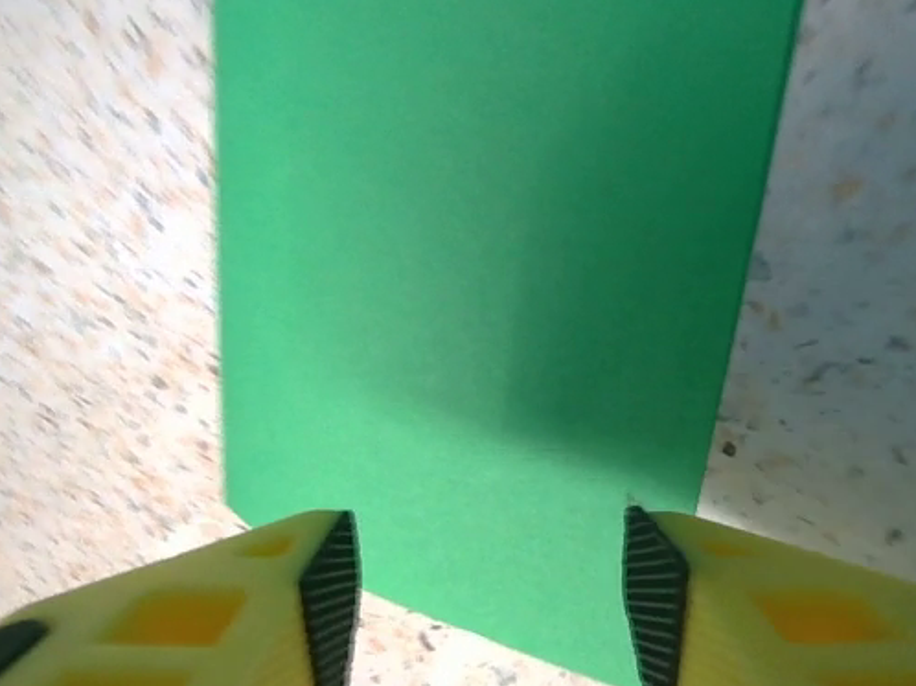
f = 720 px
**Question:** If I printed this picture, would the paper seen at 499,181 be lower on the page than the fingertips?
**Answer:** No.

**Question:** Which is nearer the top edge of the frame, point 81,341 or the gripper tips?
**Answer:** Point 81,341 is closer to the top edge than the gripper tips.

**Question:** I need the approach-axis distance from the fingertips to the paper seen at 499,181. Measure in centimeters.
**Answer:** Around 3.4 cm to go.

